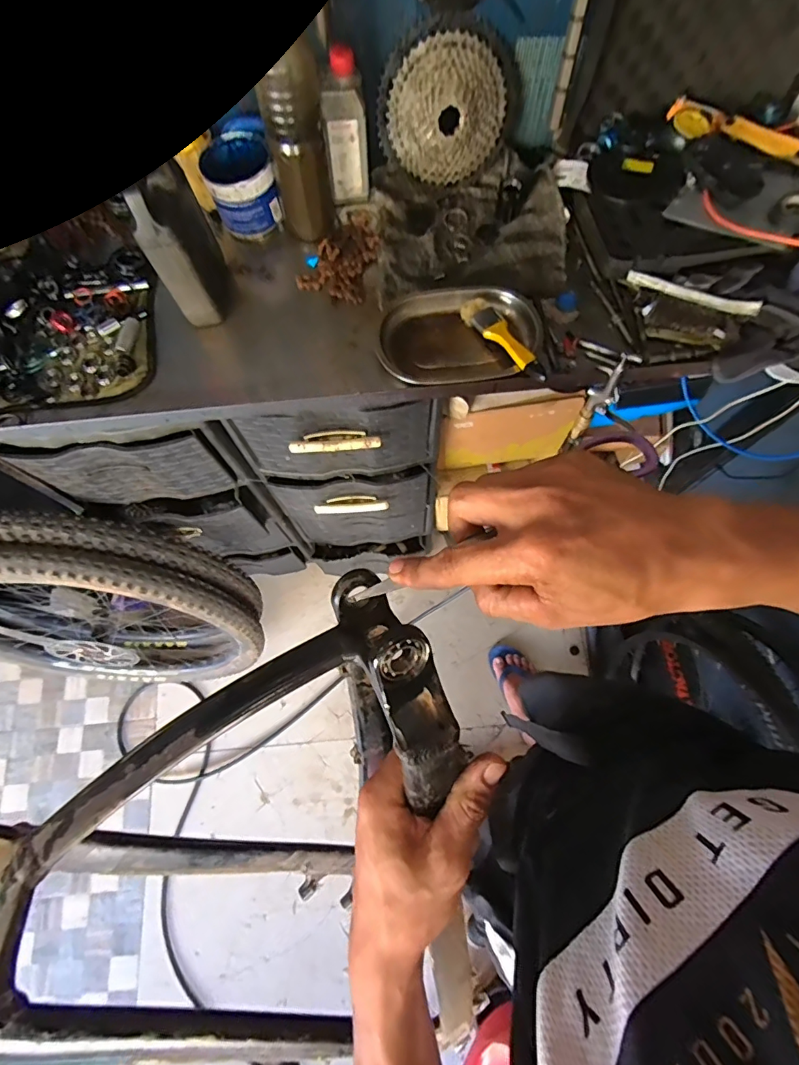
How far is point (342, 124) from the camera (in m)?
0.656
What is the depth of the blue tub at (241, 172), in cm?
71.8
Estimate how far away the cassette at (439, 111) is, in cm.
68.8
